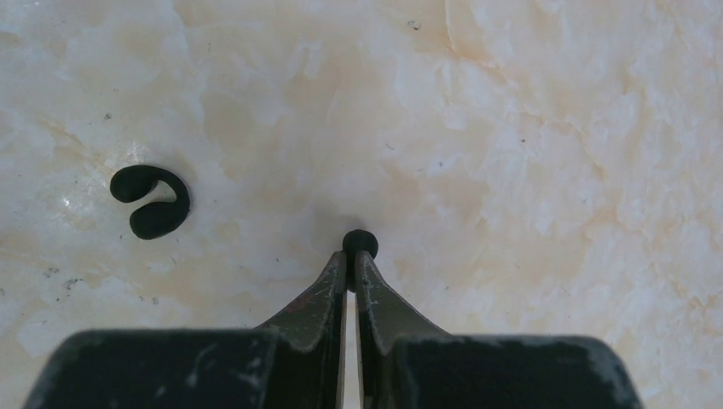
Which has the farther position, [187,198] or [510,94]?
[510,94]

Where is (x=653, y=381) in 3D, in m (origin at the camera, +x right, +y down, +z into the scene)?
(0.237, 0.141, 0.296)

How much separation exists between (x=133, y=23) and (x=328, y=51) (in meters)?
0.071

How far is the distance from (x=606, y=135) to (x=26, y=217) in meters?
0.292

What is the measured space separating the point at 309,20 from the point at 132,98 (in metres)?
0.074

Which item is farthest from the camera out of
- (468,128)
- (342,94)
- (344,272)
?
(468,128)

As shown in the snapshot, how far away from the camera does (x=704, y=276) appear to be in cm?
30.0

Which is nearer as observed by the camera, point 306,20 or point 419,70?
point 306,20

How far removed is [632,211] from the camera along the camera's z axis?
25.1cm

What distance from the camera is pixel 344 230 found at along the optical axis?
170mm

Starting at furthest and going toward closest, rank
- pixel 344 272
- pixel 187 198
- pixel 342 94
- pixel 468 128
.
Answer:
1. pixel 468 128
2. pixel 342 94
3. pixel 187 198
4. pixel 344 272

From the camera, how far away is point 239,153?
148 mm

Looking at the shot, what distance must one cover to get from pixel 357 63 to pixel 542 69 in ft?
0.360

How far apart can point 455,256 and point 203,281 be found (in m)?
0.124

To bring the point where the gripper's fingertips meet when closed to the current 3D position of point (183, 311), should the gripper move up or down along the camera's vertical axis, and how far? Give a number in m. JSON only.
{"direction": "down", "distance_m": 0.022}

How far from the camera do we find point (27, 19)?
0.117 meters

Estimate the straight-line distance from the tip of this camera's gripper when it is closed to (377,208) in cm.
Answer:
3.5

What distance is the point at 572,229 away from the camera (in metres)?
0.230

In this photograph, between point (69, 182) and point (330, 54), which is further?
point (330, 54)

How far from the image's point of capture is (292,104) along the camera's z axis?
153mm

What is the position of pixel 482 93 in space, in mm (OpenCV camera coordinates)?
(62, -58, 188)

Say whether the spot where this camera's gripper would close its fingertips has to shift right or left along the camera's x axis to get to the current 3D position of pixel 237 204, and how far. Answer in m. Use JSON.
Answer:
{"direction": "left", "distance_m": 0.047}

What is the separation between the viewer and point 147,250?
140 millimetres

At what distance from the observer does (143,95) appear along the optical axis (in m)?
0.132

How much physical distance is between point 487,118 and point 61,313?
203 mm

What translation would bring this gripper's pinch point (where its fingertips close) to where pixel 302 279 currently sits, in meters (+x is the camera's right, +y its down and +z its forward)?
(-0.023, 0.012, 0.017)

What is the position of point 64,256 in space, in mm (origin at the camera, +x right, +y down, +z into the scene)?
(-106, 18, 130)
